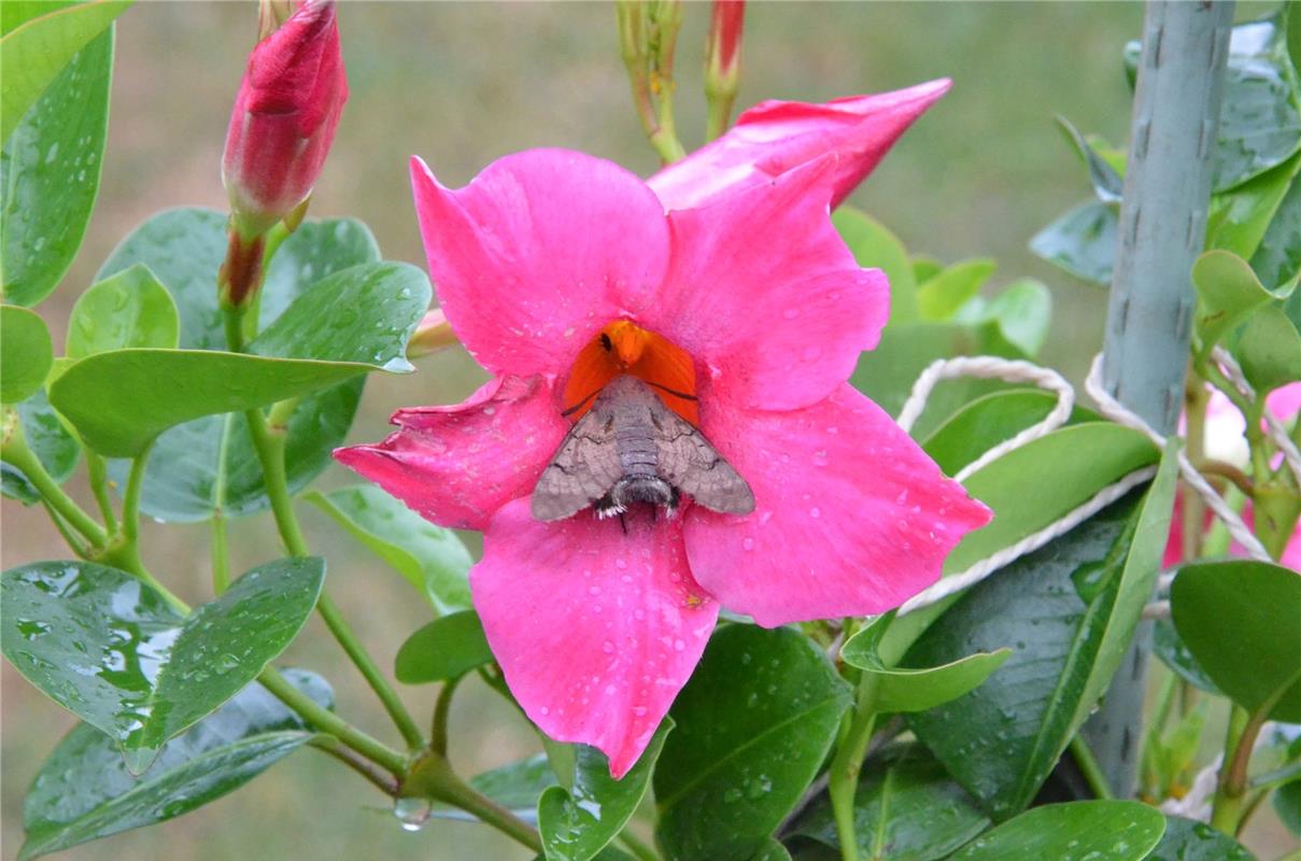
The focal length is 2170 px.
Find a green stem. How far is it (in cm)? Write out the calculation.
Position in the image: (299, 548)
Endpoints: (225, 313), (412, 747)
Size in the image = sqrt((412 - 225)^2 + (747 - 313)^2) = 473 px
Actual size ≈ 9.7 cm
Distance = focal length * actual size / size in the image = 2170 * 9.7 / 473 = 44.5 cm
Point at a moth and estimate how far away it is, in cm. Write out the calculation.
Position in the image: (636, 461)
Endpoints: (553, 457), (743, 479)
Size in the image = sqrt((743 - 553)^2 + (479 - 457)^2) = 191 px
Actual size ≈ 3.5 cm
Distance = focal length * actual size / size in the image = 2170 * 3.5 / 191 = 39.8 cm
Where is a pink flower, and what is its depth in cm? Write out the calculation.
Position in the image: (705, 340)
Endpoints: (585, 157), (690, 673)
Size in the image = sqrt((690 - 585)^2 + (673 - 157)^2) = 527 px
Actual size ≈ 9.4 cm
Distance = focal length * actual size / size in the image = 2170 * 9.4 / 527 = 38.7 cm
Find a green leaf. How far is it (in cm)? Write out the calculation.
Position in the image: (1037, 666)
Endpoints: (966, 788), (1131, 494)
Size in the image = sqrt((1131 - 966)^2 + (788 - 494)^2) = 337 px
Actual size ≈ 6.9 cm
Distance = focal length * actual size / size in the image = 2170 * 6.9 / 337 = 44.4 cm
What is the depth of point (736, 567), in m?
0.392
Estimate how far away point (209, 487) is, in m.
0.493
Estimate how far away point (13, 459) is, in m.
0.427
